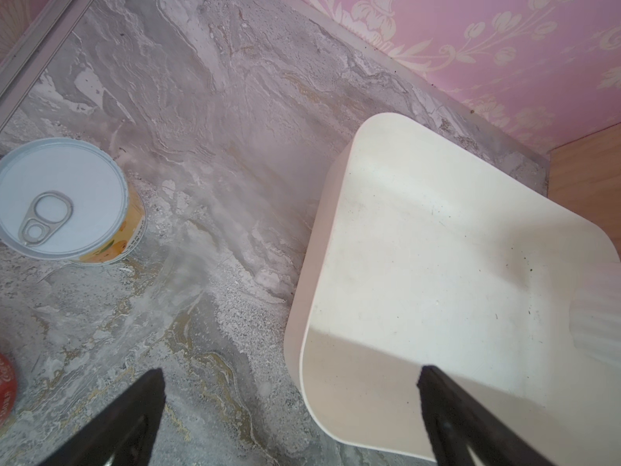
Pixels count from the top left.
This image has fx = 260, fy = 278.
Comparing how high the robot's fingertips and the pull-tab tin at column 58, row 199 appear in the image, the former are lower.
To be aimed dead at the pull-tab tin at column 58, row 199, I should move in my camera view up.
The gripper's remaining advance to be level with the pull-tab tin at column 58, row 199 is 96 mm.
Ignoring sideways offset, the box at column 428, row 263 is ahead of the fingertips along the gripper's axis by 202 mm.
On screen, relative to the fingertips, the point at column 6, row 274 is higher.
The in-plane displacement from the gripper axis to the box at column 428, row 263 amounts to 162 mm right and 87 mm down.
